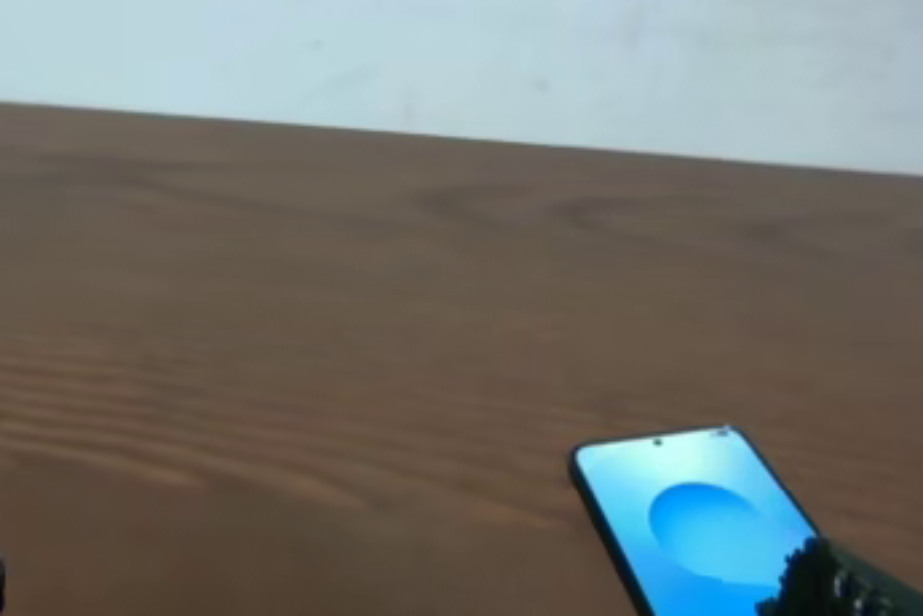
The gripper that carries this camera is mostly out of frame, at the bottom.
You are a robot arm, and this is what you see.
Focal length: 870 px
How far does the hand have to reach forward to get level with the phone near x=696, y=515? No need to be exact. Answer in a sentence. Along where the gripper points, the separation between its tips and the phone near x=696, y=515 is 18 centimetres.
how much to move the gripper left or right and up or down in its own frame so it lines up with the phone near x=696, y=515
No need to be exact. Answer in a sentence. To center the phone near x=696, y=515 on the tool axis, the gripper moves 11 centimetres right and 14 centimetres down.
